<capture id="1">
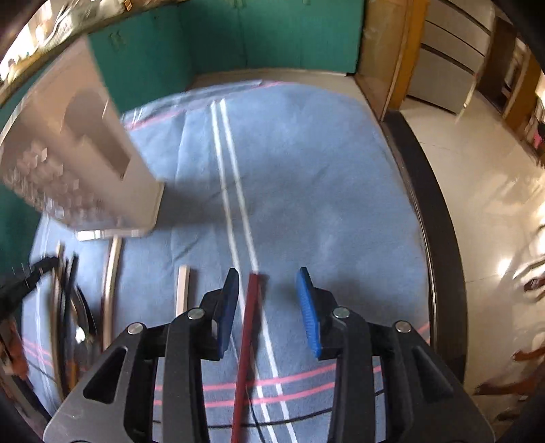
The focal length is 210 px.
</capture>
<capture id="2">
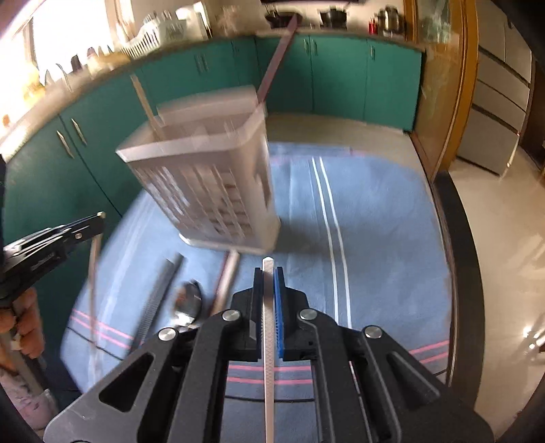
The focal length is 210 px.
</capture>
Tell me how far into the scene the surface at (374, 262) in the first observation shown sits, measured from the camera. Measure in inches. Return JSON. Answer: {"estimate_in": 5.5}
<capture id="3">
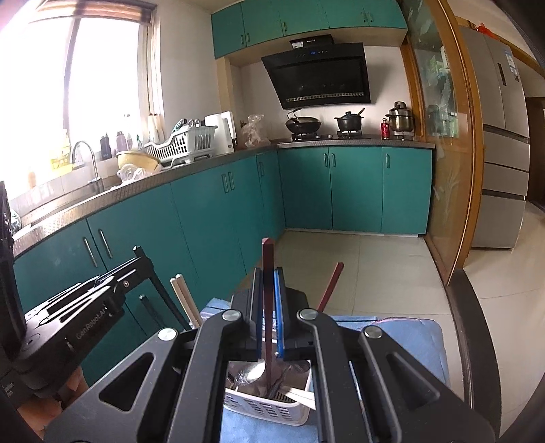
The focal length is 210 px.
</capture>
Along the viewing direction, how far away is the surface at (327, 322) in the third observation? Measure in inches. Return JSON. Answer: {"estimate_in": 2.8}
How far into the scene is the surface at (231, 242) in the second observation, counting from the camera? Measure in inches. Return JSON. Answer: {"estimate_in": 10.3}
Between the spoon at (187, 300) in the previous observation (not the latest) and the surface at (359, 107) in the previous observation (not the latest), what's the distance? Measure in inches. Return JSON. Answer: {"estimate_in": 68.4}
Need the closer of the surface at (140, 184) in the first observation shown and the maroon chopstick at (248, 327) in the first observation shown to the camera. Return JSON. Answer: {"estimate": "maroon chopstick at (248, 327) in the first observation shown"}
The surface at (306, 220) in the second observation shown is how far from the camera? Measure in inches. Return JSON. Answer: {"estimate_in": 11.3}
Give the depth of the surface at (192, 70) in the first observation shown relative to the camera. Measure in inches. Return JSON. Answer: {"estimate_in": 50.0}
